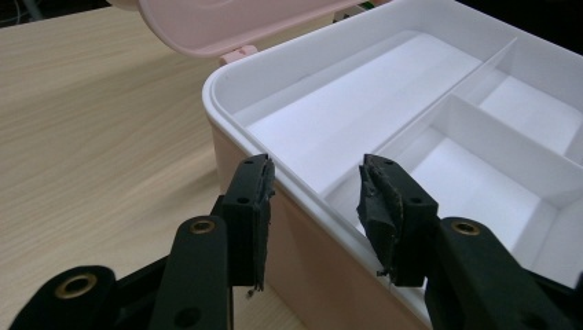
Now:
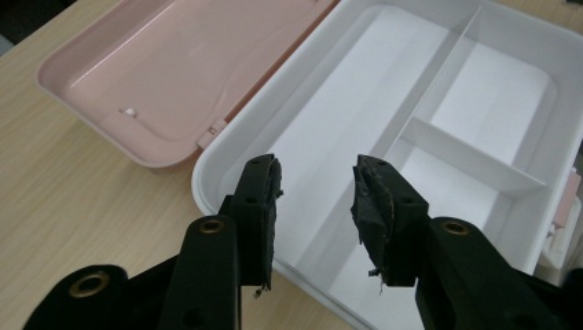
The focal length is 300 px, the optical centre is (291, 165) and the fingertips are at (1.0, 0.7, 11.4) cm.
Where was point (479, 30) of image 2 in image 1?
[512, 63]
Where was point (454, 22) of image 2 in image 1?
[487, 55]
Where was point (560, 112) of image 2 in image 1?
out of view
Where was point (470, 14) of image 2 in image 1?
[505, 44]
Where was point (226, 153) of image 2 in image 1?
[249, 82]
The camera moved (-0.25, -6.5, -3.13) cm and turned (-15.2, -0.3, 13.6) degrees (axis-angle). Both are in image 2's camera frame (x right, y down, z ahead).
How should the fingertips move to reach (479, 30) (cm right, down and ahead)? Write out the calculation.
In image 1: (512, 63)
Lens distortion: small
With the camera's turn undone = (512, 63) rotated by (15.2, 0.3, -13.6) degrees = (507, -99)
Disparity in y = -99 - 30 = -129 px
Pixels from centre = -99 - 165 = -264 px
Depth = (focal length * move down - pixels from centre * move ahead) / disparity = (300 * (-6.5) - (-264) * (-3.13)) / (-129) = (-1950 - 826.32) / (-129) = -2776.32 / (-129) = 21.5 cm
Right of the camera ≈ 13.6 cm
Down from the camera ≈ -9.8 cm
Offset = (right, down, depth) - fingertips = (13.6, -9.8, 21.5) - (1.0, 0.7, 11.4) = (12.6, -10.5, 10.1) cm
Between the fingers? no
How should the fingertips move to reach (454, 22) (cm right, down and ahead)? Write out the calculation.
In image 1: (487, 55)
Lens distortion: small
With the camera's turn undone = (487, 55) rotated by (15.2, 0.3, -13.6) degrees = (477, -103)
Disparity in y = -103 - 22 = -125 px
Pixels from centre = -103 - 165 = -268 px
Depth = (focal length * move down - pixels from centre * move ahead) / disparity = (300 * (-6.5) - (-268) * (-3.13)) / (-125) = (-1950 - 838.84) / (-125) = -2788.84 / (-125) = 22.3 cm
Right of the camera ≈ 12.3 cm
Down from the camera ≈ -10.7 cm
Offset = (right, down, depth) - fingertips = (12.3, -10.7, 22.3) - (1.0, 0.7, 11.4) = (11.3, -11.4, 10.9) cm
Between the fingers? no
